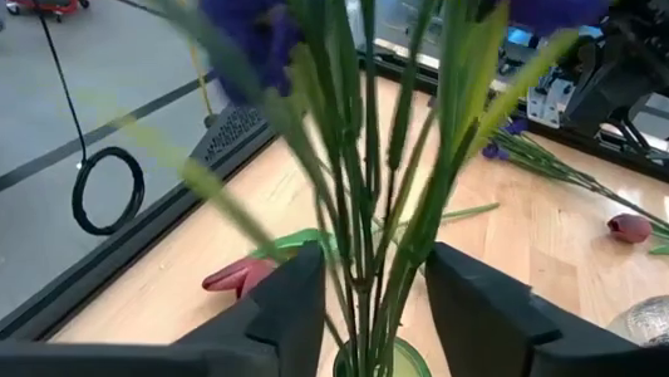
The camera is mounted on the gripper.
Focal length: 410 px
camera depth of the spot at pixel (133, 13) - 284.6 centimeters.
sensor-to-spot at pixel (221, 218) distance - 35.8 centimeters.
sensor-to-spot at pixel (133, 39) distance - 253.4 centimeters.
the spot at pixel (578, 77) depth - 42.7 centimeters.
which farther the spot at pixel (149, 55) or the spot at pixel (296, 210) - The spot at pixel (149, 55).
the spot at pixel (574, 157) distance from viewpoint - 59.8 centimeters.
